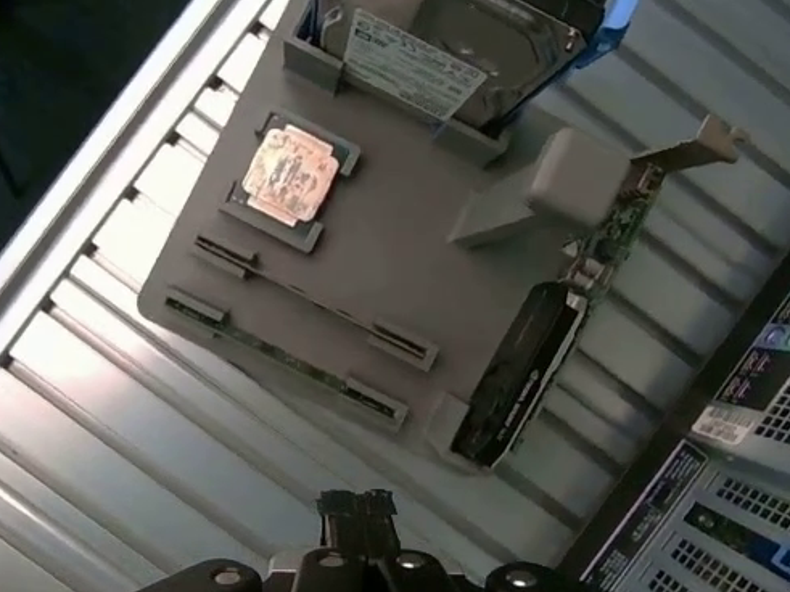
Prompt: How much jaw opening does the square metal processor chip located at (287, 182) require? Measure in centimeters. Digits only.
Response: 4.4

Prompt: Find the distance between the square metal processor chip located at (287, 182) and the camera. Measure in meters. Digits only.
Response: 0.343

